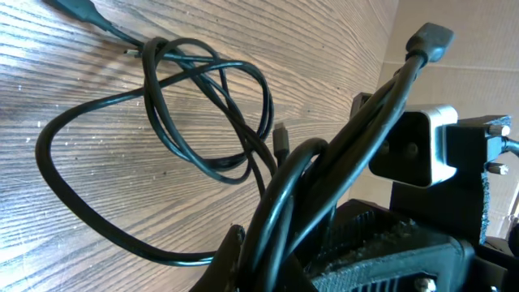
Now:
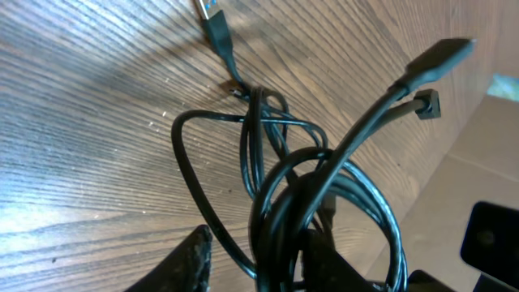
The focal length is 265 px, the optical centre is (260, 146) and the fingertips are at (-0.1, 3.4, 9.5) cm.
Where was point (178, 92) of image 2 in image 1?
[44, 96]
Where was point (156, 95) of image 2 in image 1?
[16, 107]
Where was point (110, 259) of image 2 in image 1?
[61, 283]
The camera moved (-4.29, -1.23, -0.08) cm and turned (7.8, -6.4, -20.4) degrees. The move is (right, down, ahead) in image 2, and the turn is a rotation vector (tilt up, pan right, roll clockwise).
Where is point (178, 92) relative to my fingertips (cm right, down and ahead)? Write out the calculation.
In image 1: (44, 96)
Lens distortion: small
Corrected for the turn = (44, 96) rotated by (-7.8, 6.4, 20.4) degrees = (116, 75)
Shift in x = 116 - 178 = -62 px
Pixels from centre = 116 - 260 = -144 px
Depth = (focal length * move right - pixels from centre * move ahead) / shift = (265 * (-4.29) - (-144) * (-0.08)) / (-62) = (-1136.85 - 11.52) / (-62) = -1148.37 / (-62) = 18.5 cm
Right of the camera = (x - centre x) * depth / focal length = (178 - 260) * 18.5 / 265 = -5.7 cm
Down from the camera = (y - centre y) * depth / focal length = (92 - 146) * 18.5 / 265 = -3.8 cm
From the fingertips = (right, down, depth) - fingertips = (-5.7, -3.8, 18.5) - (-0.1, 3.4, 9.5) = (-5.6, -7.2, 9.0) cm
Would closing now pinch that exact spot? no
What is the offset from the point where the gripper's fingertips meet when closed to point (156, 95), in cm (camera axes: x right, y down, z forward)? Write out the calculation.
In image 1: (16, 107)
Lens distortion: small
Corrected for the turn = (16, 107) rotated by (-7.8, 6.4, 20.4) degrees = (90, 76)
Shift in x = 90 - 156 = -66 px
Pixels from centre = 90 - 260 = -170 px
Depth = (focal length * move right - pixels from centre * move ahead) / shift = (265 * (-4.29) - (-170) * (-0.08)) / (-66) = (-1136.85 - 13.6) / (-66) = -1150.45 / (-66) = 17.4 cm
Right of the camera = (x - centre x) * depth / focal length = (156 - 260) * 17.4 / 265 = -6.8 cm
Down from the camera = (y - centre y) * depth / focal length = (95 - 146) * 17.4 / 265 = -3.3 cm
From the fingertips = (right, down, depth) - fingertips = (-6.8, -3.3, 17.4) - (-0.1, 3.4, 9.5) = (-6.7, -6.7, 7.9) cm
Would closing now pinch that exact spot? no
